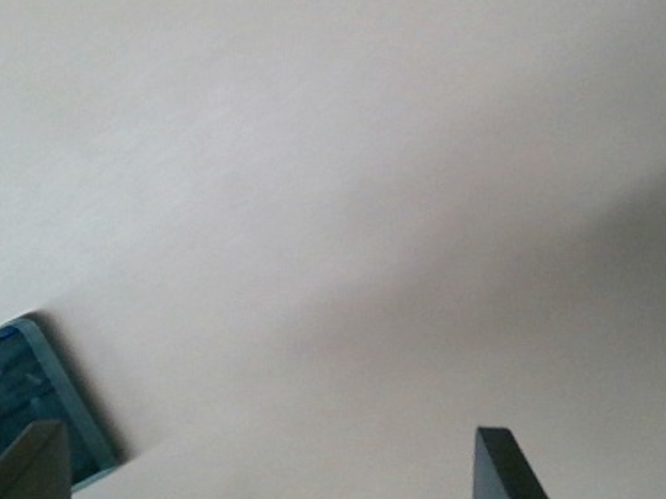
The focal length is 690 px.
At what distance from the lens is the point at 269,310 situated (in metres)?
0.319

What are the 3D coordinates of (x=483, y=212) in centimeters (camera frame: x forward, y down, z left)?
(30.3, -1.6, -6.6)

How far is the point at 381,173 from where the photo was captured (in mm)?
304

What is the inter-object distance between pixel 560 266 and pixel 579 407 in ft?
0.211

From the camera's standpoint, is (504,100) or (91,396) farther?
(91,396)

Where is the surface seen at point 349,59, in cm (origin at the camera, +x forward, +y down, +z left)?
(29.7, -8.3, -0.7)

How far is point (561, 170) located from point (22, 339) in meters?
0.259

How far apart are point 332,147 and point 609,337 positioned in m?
0.148

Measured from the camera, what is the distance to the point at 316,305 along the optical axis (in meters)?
0.317

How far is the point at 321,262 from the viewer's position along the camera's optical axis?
31.3 centimetres

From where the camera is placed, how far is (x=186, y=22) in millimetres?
300

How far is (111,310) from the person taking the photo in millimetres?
326

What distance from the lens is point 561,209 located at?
300mm

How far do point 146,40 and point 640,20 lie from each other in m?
0.215

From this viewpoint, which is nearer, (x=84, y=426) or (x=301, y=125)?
(x=301, y=125)

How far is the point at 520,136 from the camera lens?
296mm

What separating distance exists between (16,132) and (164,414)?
150 mm

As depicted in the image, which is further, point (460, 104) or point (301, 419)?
point (301, 419)

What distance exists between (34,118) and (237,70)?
0.099m

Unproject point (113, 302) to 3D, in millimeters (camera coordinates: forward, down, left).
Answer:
(325, 24, 103)

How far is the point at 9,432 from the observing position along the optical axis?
1.095ft
